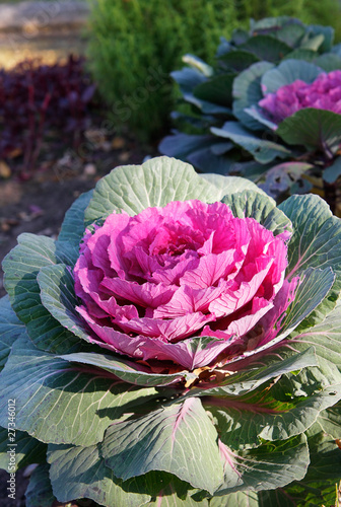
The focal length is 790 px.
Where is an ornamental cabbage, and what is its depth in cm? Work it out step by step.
Location: (182, 283)
Edges: (76, 285), (293, 281)
Span in pixels = sqrt((293 - 76)**2 + (285 - 281)**2) = 217 px
True span ~ 20.0 cm
Depth = focal length * true span / span in pixels = 790 * 20.0 / 217 = 72.8 cm
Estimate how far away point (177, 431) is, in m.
0.71
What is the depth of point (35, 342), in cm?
76.1
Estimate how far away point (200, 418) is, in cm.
73.5
